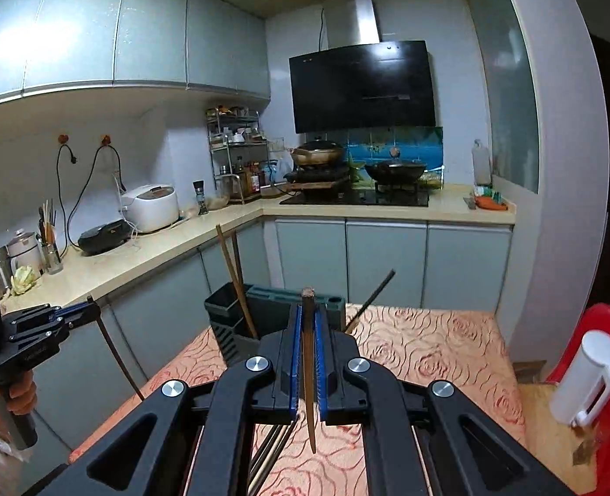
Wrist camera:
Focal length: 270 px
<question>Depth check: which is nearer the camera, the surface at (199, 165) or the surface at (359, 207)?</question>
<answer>surface at (359, 207)</answer>
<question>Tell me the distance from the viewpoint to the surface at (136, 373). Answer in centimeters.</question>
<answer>72.2</answer>
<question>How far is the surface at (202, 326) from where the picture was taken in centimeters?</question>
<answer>103.3</answer>
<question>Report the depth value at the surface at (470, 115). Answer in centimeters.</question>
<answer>120.6</answer>
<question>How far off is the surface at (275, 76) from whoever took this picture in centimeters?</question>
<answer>161.1</answer>
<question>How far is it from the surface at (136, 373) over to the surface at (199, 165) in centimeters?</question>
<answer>115.2</answer>
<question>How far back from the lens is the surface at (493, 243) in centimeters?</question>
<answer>92.8</answer>
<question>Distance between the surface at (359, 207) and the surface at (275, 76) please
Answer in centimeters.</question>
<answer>121.0</answer>
